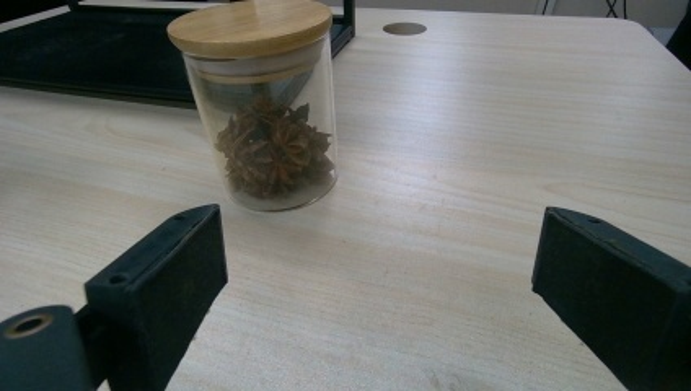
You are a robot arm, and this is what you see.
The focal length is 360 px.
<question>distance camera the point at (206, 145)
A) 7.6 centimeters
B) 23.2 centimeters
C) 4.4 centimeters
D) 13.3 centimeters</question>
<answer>B) 23.2 centimeters</answer>
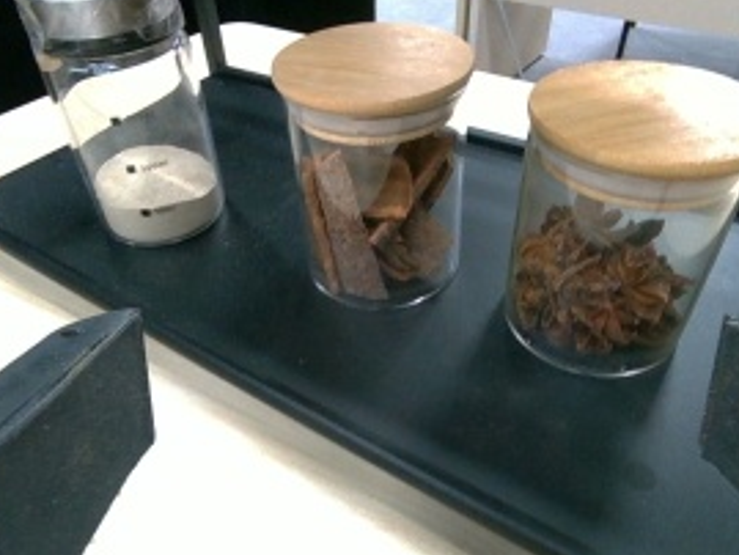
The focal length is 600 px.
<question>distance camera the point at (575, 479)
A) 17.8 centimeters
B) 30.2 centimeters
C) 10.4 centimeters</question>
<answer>A) 17.8 centimeters</answer>
